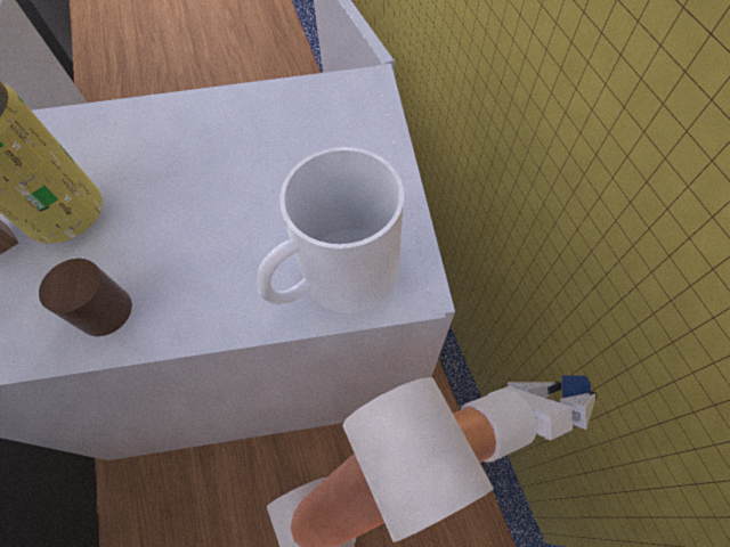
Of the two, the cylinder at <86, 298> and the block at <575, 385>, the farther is the block.
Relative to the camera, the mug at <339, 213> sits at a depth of 39.6 centimetres.
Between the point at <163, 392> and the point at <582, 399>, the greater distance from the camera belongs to the point at <582, 399>.
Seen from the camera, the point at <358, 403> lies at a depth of 61.5 centimetres.
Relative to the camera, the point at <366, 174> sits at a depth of 34.7 centimetres.
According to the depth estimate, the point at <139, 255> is 41.6 centimetres from the camera.
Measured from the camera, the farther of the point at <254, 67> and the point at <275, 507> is the point at <254, 67>.
